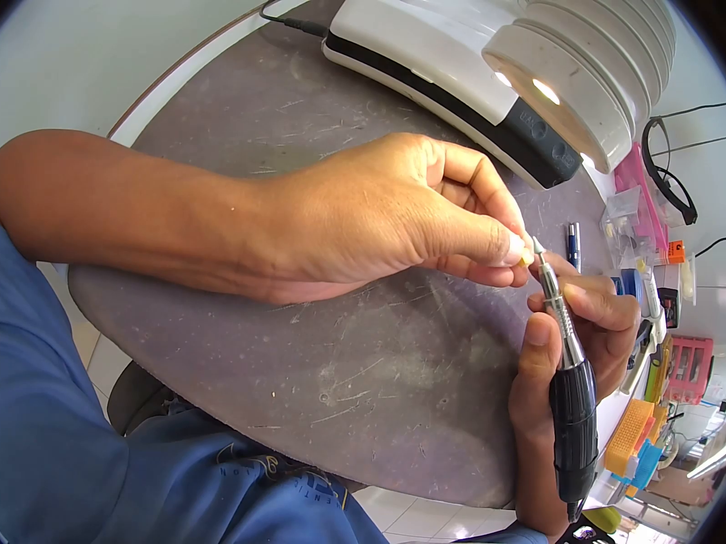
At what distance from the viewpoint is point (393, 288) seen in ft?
0.543

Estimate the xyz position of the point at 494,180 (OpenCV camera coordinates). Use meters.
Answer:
(0.065, -0.045, 0.122)

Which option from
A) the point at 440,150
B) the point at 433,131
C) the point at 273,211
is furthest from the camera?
the point at 433,131

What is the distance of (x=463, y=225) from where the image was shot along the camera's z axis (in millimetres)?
95

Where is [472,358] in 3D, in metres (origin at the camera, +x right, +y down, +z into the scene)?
(0.079, 0.061, 0.181)

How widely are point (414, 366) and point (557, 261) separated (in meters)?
0.107

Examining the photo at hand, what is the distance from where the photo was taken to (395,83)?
0.490ft

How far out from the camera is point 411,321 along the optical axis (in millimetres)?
169

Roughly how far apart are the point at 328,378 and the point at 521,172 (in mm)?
195

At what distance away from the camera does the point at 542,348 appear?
10.7cm

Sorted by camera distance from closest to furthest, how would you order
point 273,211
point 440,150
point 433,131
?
point 273,211 → point 440,150 → point 433,131

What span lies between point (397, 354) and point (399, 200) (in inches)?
4.19

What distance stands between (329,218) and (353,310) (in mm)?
84

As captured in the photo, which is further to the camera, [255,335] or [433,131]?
[433,131]

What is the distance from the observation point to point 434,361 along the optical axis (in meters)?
0.173

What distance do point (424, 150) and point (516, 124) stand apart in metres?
0.086

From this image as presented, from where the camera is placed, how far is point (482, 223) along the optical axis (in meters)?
0.099

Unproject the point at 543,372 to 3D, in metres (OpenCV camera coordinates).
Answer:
(0.086, 0.046, 0.105)

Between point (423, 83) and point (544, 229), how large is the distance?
0.536 feet

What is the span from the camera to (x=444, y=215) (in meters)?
0.091

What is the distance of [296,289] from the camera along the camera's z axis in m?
0.108
